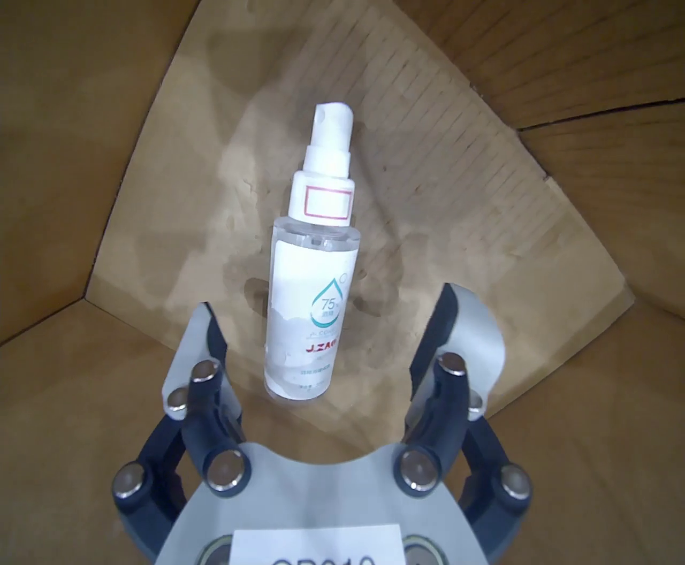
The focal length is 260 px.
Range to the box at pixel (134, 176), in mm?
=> 128 millimetres.
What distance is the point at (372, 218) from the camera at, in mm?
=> 132 millimetres.
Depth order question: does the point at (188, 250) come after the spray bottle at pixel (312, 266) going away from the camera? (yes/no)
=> Yes.
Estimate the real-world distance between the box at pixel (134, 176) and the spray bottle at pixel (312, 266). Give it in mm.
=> 107 millimetres.
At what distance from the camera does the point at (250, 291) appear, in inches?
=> 6.0 inches.
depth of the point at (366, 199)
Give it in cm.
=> 12.8 centimetres.
